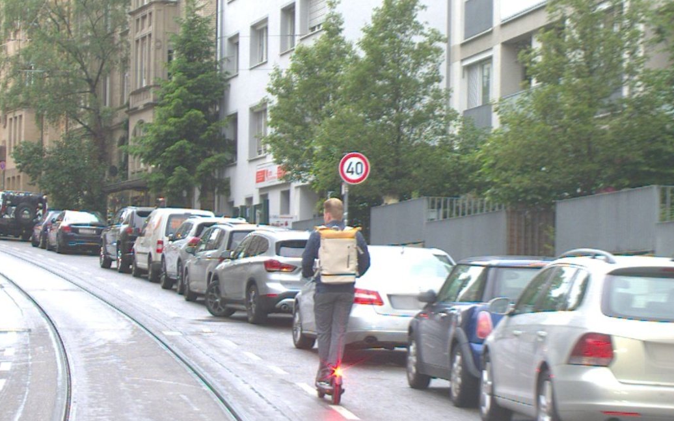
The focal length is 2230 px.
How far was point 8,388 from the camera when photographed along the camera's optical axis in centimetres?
2194

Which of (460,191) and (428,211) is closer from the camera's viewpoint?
(428,211)

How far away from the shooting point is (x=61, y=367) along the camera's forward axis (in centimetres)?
2509

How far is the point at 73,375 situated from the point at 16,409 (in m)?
4.78

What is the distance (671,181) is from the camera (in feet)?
115

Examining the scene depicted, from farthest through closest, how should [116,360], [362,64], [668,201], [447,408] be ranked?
1. [362,64]
2. [668,201]
3. [116,360]
4. [447,408]

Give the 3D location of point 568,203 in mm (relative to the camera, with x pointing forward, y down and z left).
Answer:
(37299, -117, -3853)

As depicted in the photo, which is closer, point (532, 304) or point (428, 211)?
point (532, 304)

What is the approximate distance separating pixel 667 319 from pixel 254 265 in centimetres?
2373

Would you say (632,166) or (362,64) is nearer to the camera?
(632,166)

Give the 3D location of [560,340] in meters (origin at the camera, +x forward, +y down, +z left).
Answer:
(16.43, 0.95, -1.64)

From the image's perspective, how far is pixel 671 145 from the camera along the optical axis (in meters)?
35.2

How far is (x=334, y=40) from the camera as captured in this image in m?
68.0

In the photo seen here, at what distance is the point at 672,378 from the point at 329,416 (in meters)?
4.39

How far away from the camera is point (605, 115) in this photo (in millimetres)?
33517

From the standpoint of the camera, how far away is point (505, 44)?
183 feet

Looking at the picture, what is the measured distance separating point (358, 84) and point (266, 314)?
41.7ft

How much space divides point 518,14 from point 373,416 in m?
36.0

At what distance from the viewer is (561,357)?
54.2ft

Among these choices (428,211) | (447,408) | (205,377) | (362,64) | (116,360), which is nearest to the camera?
(447,408)

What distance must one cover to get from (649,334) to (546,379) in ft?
5.14

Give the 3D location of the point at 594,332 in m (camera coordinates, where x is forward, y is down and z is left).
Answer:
(15.63, 0.85, -1.80)

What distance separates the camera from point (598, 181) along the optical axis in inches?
1364
